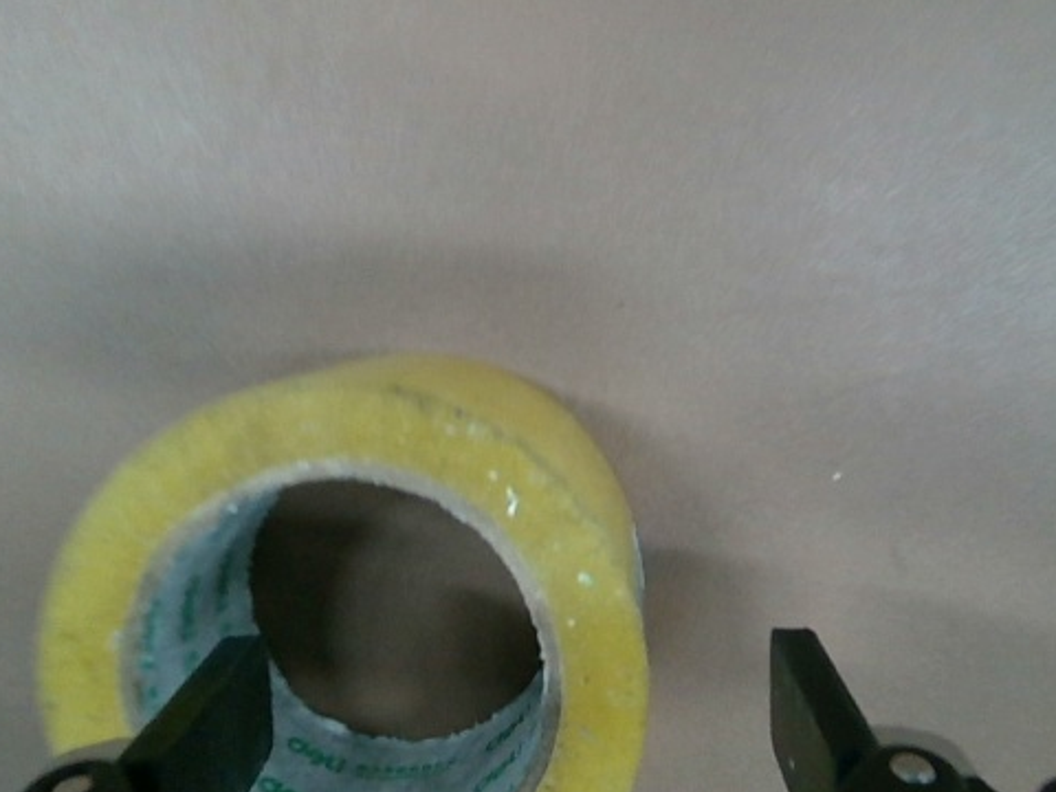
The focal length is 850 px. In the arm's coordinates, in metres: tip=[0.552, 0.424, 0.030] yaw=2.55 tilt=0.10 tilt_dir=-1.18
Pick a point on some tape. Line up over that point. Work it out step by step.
Tape: at (531, 784)
Spot straight below the gripper: (537, 600)
Error right in the image ~ 0.004 m
Error up in the image ~ -0.015 m
Image right, in the arm's axes = (cos(yaw), sin(yaw)) = (cos(2.55), sin(2.55)) = (-0.830, 0.558)
Image up, in the arm's axes = (-sin(yaw), cos(yaw)) = (-0.558, -0.830)
Move = error right * image right + error up * image up = 0.004 * (-0.830, 0.558) + (-0.015) * (-0.558, -0.830) = (0.005, 0.015) m
Target = tip + move = (0.552, 0.424) + (0.005, 0.015) = (0.557, 0.439) m
Length of the move = sqrt(0.005**2 + 0.015**2) = 0.016 m
Lined up already (within 0.02 m)? 0.016 < 0.02, so yes
